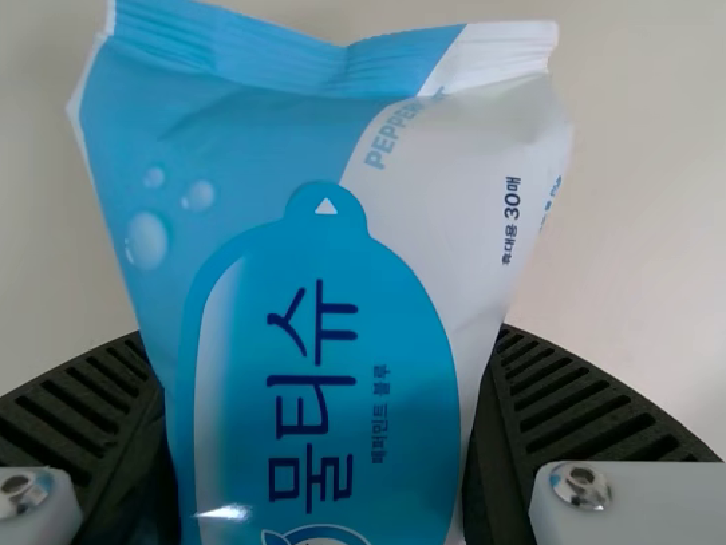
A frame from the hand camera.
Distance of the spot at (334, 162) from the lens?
About 8.1 cm.
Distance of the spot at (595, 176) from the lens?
About 16.7 cm.
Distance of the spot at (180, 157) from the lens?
About 8.0 cm.
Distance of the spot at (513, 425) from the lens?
About 8.5 cm.
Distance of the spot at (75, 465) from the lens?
About 7.6 cm.
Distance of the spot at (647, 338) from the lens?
About 17.6 cm.
